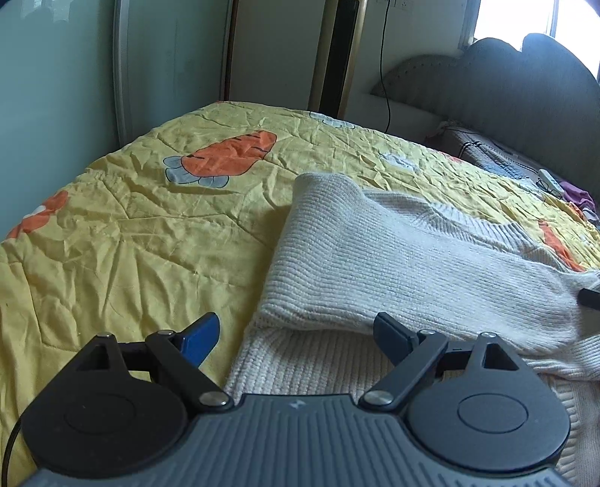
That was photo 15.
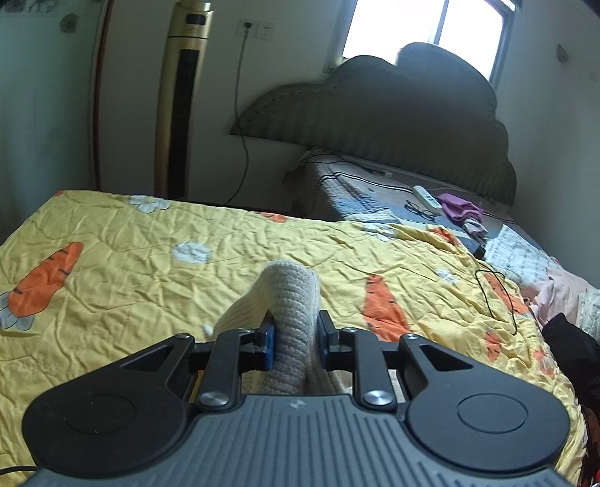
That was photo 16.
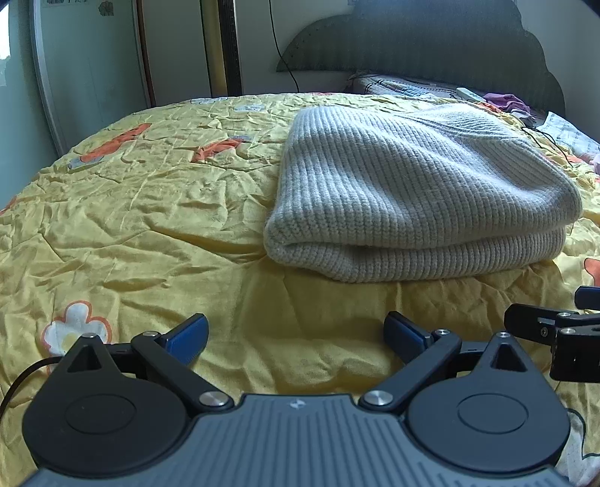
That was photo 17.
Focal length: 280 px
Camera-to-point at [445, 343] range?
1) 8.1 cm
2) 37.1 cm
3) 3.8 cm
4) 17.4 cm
1

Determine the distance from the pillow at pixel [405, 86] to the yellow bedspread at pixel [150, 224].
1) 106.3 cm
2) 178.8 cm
1

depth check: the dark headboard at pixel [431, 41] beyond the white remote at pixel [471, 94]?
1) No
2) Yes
2

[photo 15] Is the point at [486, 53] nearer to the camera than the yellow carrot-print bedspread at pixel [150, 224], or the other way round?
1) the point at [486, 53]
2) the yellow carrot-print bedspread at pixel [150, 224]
2

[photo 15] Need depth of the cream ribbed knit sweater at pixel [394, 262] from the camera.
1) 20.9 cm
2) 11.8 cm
1

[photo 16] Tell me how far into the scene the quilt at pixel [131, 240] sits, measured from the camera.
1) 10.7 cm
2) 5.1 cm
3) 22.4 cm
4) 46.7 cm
4

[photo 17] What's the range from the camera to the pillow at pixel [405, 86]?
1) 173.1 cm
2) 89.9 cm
2

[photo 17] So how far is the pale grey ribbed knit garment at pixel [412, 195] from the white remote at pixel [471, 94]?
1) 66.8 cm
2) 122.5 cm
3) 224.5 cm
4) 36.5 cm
2

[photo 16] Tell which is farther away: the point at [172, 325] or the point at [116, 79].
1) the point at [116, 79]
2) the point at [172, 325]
1

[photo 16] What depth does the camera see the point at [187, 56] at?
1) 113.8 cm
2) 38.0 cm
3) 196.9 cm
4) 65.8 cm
4

